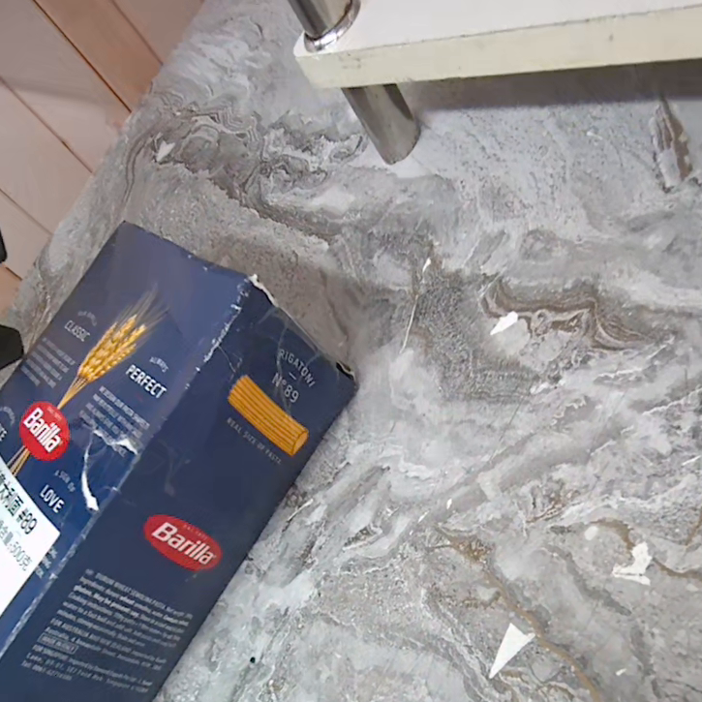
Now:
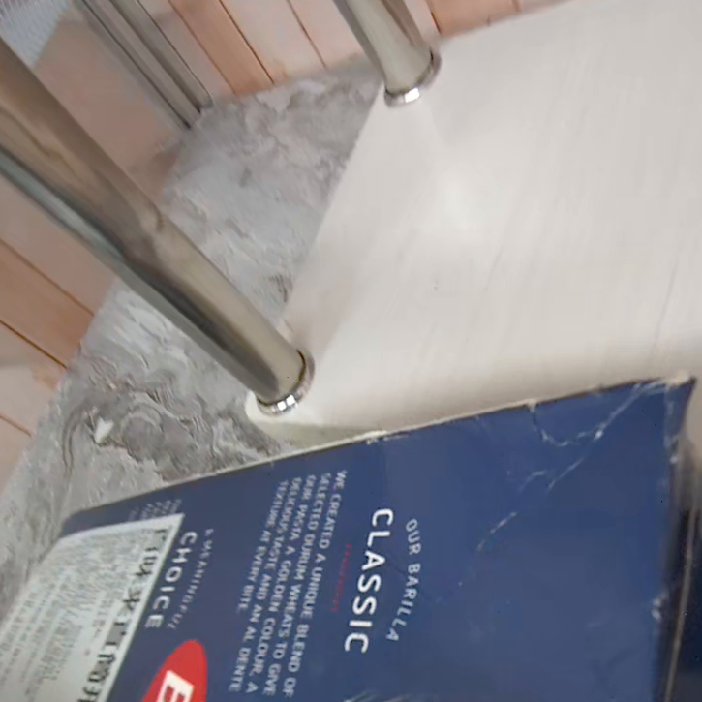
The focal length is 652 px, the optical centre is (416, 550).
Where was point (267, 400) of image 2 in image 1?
[314, 36]
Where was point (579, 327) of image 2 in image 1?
out of view
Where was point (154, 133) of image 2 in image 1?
out of view
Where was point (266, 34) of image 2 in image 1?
out of view
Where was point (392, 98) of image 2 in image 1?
out of view
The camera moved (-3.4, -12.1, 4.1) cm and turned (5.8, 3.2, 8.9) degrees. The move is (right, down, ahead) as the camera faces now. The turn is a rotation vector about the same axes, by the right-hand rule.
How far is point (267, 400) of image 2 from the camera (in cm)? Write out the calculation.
In image 1: (314, 36)
Lens distortion: small, but non-square pixels can throw off triangulation
Depth ≈ 27.4 cm
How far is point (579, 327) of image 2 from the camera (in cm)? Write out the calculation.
In image 1: out of view, so can't triangulate
Depth ≈ 21.2 cm
